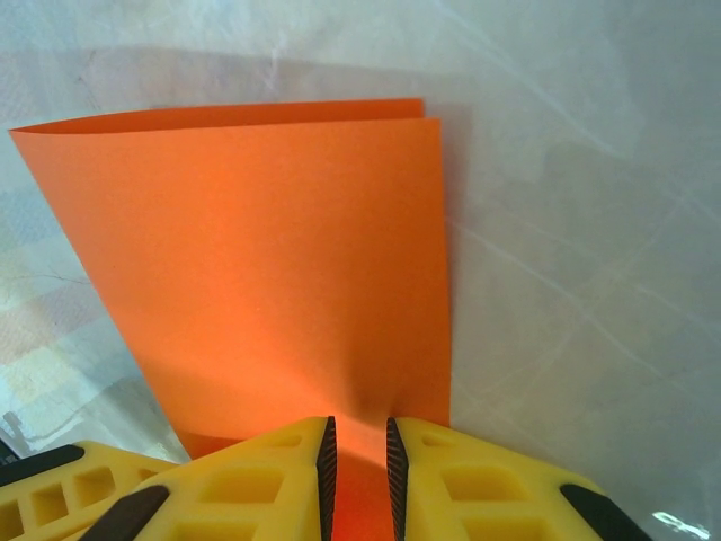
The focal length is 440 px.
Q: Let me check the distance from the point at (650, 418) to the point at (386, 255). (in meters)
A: roughly 0.044 meters
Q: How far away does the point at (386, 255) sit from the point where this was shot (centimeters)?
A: About 7.1 centimeters.
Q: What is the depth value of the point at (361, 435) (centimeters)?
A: Approximately 9.7 centimeters.
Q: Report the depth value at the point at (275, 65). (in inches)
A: 2.8 inches or so.
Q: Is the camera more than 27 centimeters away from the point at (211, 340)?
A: No
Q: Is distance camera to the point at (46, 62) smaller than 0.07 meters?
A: No
